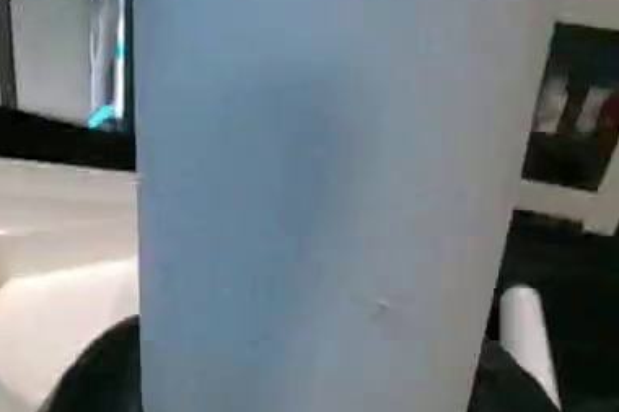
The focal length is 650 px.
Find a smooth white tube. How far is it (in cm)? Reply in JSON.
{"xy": [339, 52], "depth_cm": 5.4}
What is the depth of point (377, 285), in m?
0.062
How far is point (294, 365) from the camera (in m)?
0.065
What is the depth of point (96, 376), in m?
0.083
